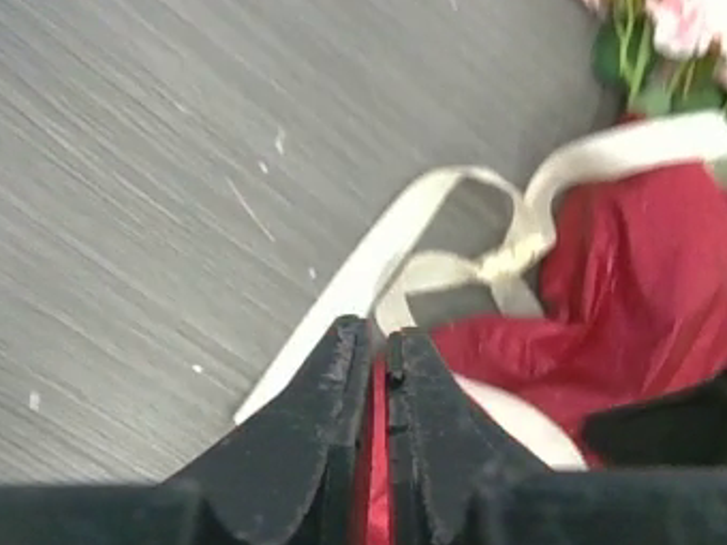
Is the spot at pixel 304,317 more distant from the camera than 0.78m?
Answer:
no
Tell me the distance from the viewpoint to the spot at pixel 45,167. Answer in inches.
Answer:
15.6in
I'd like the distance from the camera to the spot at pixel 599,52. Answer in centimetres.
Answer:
55.9cm
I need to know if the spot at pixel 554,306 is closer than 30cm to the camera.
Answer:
no
